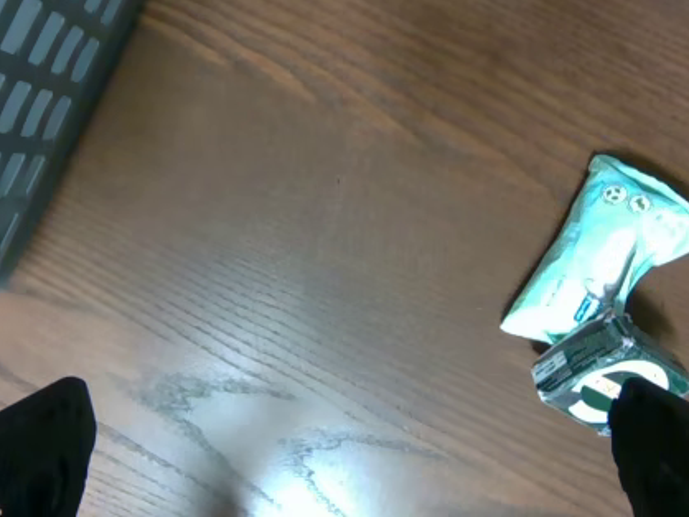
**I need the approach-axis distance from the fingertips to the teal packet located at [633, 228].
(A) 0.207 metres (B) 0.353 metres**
(A)

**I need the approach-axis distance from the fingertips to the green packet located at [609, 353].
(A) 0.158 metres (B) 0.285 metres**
(A)

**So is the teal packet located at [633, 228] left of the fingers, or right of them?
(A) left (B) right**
(B)

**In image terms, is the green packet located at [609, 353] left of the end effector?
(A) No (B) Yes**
(A)

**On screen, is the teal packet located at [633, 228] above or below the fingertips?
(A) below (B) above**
(B)

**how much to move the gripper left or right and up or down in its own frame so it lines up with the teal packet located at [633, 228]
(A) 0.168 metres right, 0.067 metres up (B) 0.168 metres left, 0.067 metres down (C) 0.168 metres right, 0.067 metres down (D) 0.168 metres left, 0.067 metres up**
(C)

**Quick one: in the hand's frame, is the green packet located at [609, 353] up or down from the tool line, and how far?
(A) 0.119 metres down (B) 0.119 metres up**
(A)

